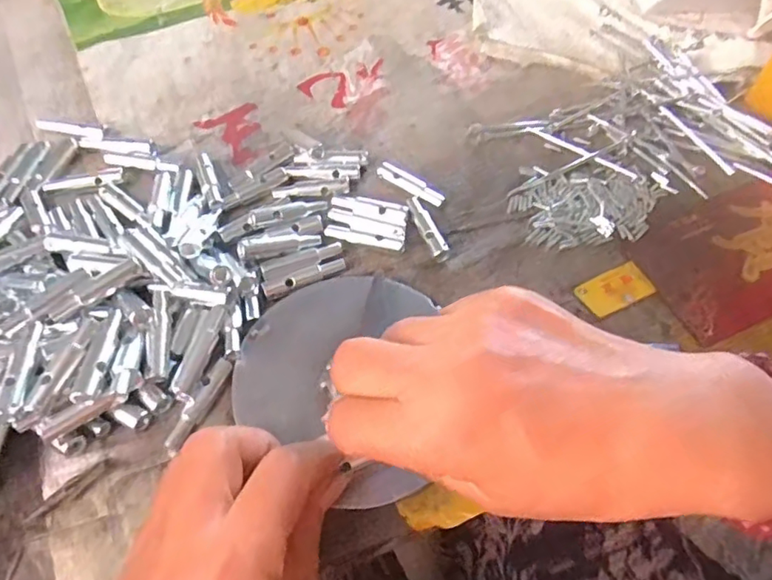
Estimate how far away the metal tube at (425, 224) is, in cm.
35.7
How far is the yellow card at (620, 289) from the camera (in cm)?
34.1
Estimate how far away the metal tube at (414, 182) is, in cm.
37.8
